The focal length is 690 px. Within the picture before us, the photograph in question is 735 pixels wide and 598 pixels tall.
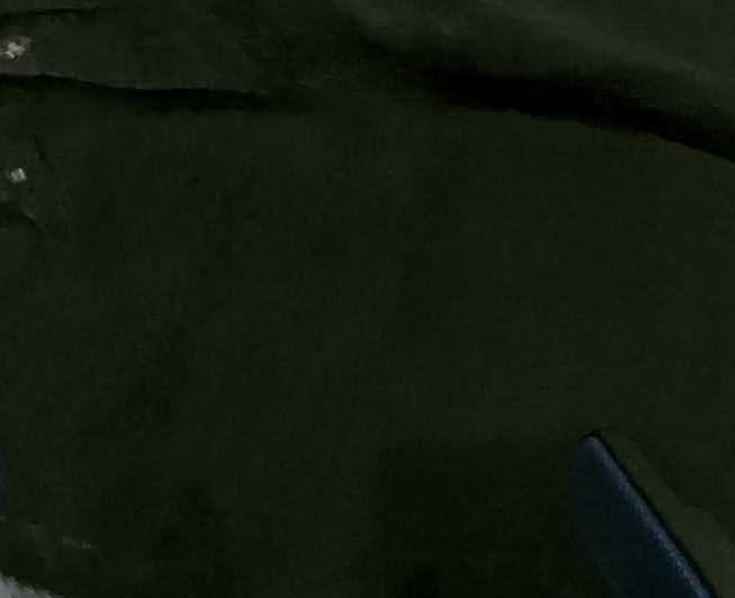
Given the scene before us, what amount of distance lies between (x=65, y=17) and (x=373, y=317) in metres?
0.197

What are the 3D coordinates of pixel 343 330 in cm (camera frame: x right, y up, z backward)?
(-0.7, -1.0, -22.3)

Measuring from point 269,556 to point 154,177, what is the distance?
0.458ft

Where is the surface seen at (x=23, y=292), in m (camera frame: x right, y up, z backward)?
(-0.115, 0.000, -0.214)

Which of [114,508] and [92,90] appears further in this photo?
[92,90]

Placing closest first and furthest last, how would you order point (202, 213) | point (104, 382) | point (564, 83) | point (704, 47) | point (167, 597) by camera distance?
point (167, 597) → point (104, 382) → point (202, 213) → point (564, 83) → point (704, 47)

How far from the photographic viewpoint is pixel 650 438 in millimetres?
215

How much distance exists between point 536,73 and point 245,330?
157 mm

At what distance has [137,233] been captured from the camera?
23.0 cm

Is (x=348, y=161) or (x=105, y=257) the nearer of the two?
(x=105, y=257)

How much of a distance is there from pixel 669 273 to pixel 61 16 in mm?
281

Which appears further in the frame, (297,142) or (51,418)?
(297,142)

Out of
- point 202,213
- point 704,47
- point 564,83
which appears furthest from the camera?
point 704,47

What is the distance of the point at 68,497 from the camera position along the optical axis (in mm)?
186

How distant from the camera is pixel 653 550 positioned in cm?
8.6

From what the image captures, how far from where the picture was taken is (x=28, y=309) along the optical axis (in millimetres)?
212

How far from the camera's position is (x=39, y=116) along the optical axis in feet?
0.823

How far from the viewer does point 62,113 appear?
0.253 meters

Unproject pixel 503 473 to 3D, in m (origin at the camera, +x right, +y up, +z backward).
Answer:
(0.042, -0.053, -0.206)

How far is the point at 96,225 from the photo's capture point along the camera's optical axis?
0.754 feet

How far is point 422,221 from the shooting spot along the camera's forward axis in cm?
24.6

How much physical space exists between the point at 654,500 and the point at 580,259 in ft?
0.536

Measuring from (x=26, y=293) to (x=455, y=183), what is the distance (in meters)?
0.158
